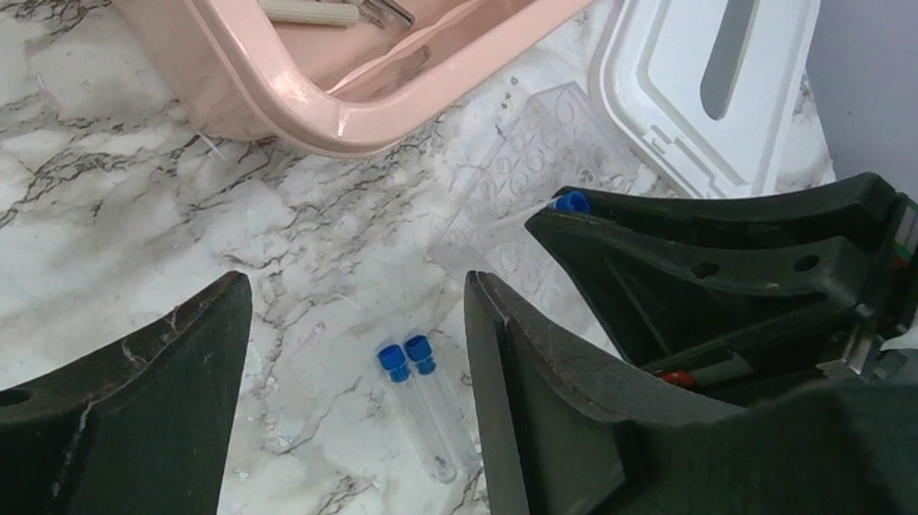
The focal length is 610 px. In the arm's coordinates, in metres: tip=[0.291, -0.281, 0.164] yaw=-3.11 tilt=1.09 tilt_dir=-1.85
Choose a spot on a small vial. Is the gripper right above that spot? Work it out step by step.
Small vial: at (415, 411)
Where the gripper would land: (207, 287)
Error right in the picture: about 0.114 m
Error up in the picture: about -0.067 m
Picture right, in the arm's axes = (cos(yaw), sin(yaw)) = (cos(-3.11), sin(-3.11)) = (-1.000, -0.032)
Picture up, in the arm's axes = (-sin(yaw), cos(yaw)) = (0.032, -1.000)
Move = error right * picture right + error up * picture up = 0.114 * (-1.000, -0.032) + (-0.067) * (0.032, -1.000) = (-0.116, 0.063) m
Goal = tip + move = (0.291, -0.281) + (-0.116, 0.063) = (0.175, -0.218) m
Length of the move = sqrt((-0.116)^2 + 0.063^2) = 0.132 m
Lined up (within 0.02 m)? 0.132 >= 0.02, so no
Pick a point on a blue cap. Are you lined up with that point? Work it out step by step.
Blue cap: at (419, 351)
Where the gripper would land: (207, 287)
Error right in the picture: about 0.110 m
Error up in the picture: about -0.033 m
Picture right, in the arm's axes = (cos(yaw), sin(yaw)) = (cos(-3.11), sin(-3.11)) = (-1.000, -0.032)
Picture up, in the arm's axes = (-sin(yaw), cos(yaw)) = (0.032, -1.000)
Move = error right * picture right + error up * picture up = 0.110 * (-1.000, -0.032) + (-0.033) * (0.032, -1.000) = (-0.111, 0.029) m
Goal = tip + move = (0.291, -0.281) + (-0.111, 0.029) = (0.180, -0.252) m
Length of the move = sqrt((-0.111)^2 + 0.029^2) = 0.115 m
Lined up (within 0.02 m)? 0.115 >= 0.02, so no
